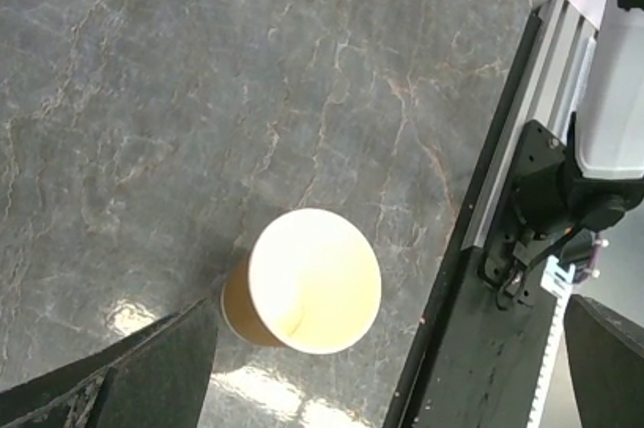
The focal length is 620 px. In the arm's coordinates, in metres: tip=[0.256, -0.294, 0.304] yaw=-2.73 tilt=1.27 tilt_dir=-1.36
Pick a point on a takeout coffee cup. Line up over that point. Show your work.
Takeout coffee cup: at (303, 291)
Going straight down, the gripper lands at: (146, 394)
Error right in the picture: about 0.100 m
Error up in the picture: about 0.076 m
Picture right, in the arm's axes = (cos(yaw), sin(yaw)) = (cos(-2.73), sin(-2.73)) = (-0.916, -0.400)
Picture up, in the arm's axes = (-sin(yaw), cos(yaw)) = (0.400, -0.916)
Move = error right * picture right + error up * picture up = 0.100 * (-0.916, -0.400) + 0.076 * (0.400, -0.916) = (-0.061, -0.110) m
New position = tip + move = (0.256, -0.294) + (-0.061, -0.110) = (0.195, -0.404) m
Length of the move = sqrt((-0.061)^2 + (-0.110)^2) = 0.126 m
Already lined up (within 0.02 m)? 0.126 >= 0.02, so no
